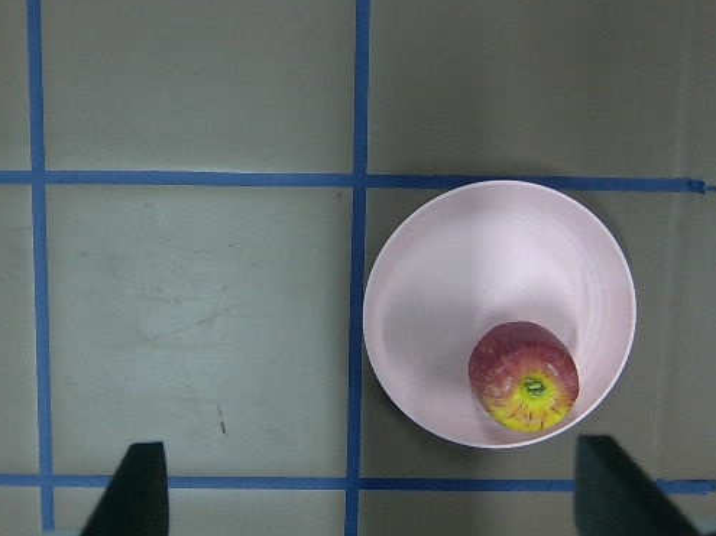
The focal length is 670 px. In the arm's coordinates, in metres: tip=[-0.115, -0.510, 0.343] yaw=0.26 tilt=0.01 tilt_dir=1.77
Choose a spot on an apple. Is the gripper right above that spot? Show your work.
Apple: pixel (522, 369)
Spot straight below the gripper: (329, 245)
Offset right in the picture ~ 0.127 m
Offset up in the picture ~ -0.074 m
Picture right, in the arm's axes = (cos(yaw), sin(yaw)) = (cos(0.26), sin(0.26)) = (0.966, 0.257)
Picture up, in the arm's axes = (-sin(yaw), cos(yaw)) = (-0.257, 0.966)
Move = offset right * picture right + offset up * picture up = 0.127 * (0.966, 0.257) + (-0.074) * (-0.257, 0.966) = (0.142, -0.039) m
New position = tip + move = (-0.115, -0.510) + (0.142, -0.039) = (0.027, -0.549) m
Length of the move = sqrt(0.142**2 + (-0.039)**2) = 0.147 m
Lined up (within 0.02 m)? 0.147 >= 0.02, so no
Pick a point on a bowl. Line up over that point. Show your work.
Bowl: pixel (493, 253)
Spot straight below the gripper: (329, 245)
Offset right in the picture ~ 0.125 m
Offset up in the picture ~ -0.006 m
Picture right, in the arm's axes = (cos(yaw), sin(yaw)) = (cos(0.26), sin(0.26)) = (0.966, 0.257)
Picture up, in the arm's axes = (-sin(yaw), cos(yaw)) = (-0.257, 0.966)
Move = offset right * picture right + offset up * picture up = 0.125 * (0.966, 0.257) + (-0.006) * (-0.257, 0.966) = (0.122, 0.026) m
New position = tip + move = (-0.115, -0.510) + (0.122, 0.026) = (0.007, -0.484) m
Length of the move = sqrt(0.122**2 + 0.026**2) = 0.125 m
Already lined up (within 0.02 m)? 0.125 >= 0.02, so no
